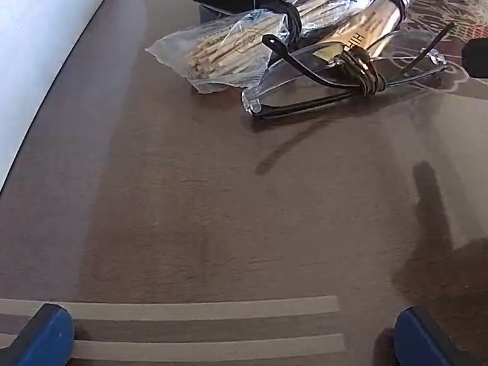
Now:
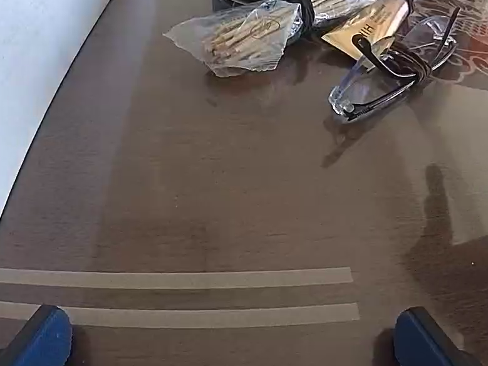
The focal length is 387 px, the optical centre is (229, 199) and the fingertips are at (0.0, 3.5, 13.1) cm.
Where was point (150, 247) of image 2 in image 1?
[134, 275]
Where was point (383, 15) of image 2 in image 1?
[374, 23]
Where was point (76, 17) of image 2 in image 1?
[56, 33]
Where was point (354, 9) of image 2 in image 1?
[343, 18]
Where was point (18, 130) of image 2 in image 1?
out of view
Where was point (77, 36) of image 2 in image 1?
[58, 52]
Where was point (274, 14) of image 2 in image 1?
[259, 25]
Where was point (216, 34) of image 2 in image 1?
[199, 48]
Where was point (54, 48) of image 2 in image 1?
[34, 67]
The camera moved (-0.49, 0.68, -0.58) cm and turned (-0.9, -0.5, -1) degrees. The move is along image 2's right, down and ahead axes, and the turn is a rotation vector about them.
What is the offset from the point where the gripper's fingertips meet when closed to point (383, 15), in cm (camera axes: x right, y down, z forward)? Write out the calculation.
Same point in image 1: (374, 23)
Lens distortion: too large to triangulate
Depth by eye ~ 21.8 cm
Right of the camera ~ 10.1 cm
Down from the camera ~ -12.1 cm
From the fingertips = (right, down, depth) - fingertips = (10.1, -12.1, 21.8) - (0.0, 3.5, 13.1) = (10.1, -15.6, 8.7) cm
Between the fingers? no
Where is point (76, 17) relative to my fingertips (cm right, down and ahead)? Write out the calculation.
Same point in image 1: (56, 33)
Lens distortion: too large to triangulate
Depth by eye ~ 20.3 cm
Right of the camera ~ -9.4 cm
Down from the camera ~ -11.1 cm
From the fingertips = (right, down, depth) - fingertips = (-9.4, -11.1, 20.3) - (0.0, 3.5, 13.1) = (-9.4, -14.6, 7.2) cm
Between the fingers? no
